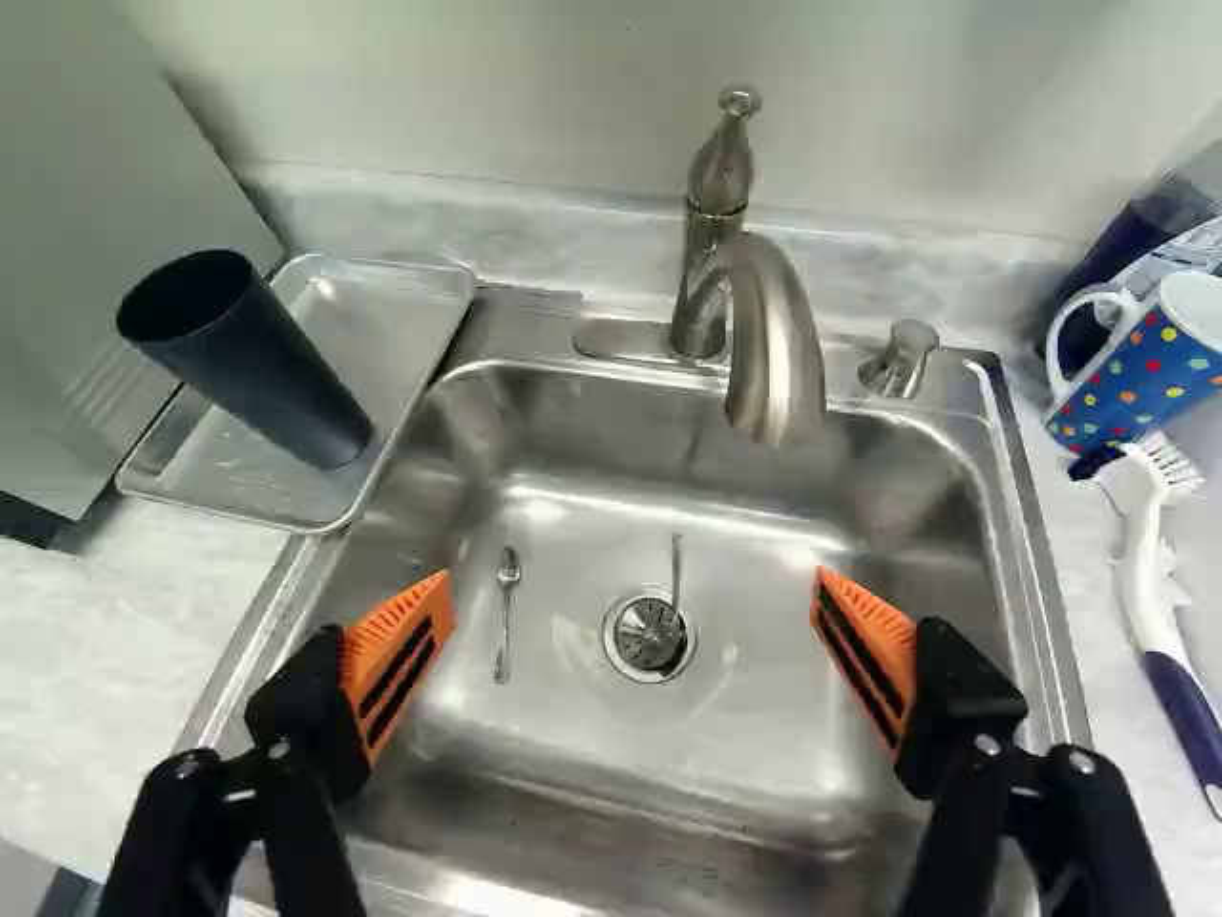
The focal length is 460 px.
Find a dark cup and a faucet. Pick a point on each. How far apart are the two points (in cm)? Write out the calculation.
Dark cup: at (260, 362), depth: about 30.8 cm
Faucet: at (766, 342), depth: about 22.4 cm
Difference in the image plane: about 31.8 cm
Depth difference = 30.8 - 22.4 = 8.4 cm
Total distance = sqrt(difference in the image plane^2 + depth difference^2) = sqrt(31.8^2 + 8.4^2) = 32.9 cm
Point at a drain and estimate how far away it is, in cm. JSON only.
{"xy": [648, 640], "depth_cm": 55.4}
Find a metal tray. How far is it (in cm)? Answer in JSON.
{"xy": [394, 287], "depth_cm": 53.5}
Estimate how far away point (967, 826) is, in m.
0.09
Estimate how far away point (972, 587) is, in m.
0.39
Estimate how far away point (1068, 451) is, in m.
0.42
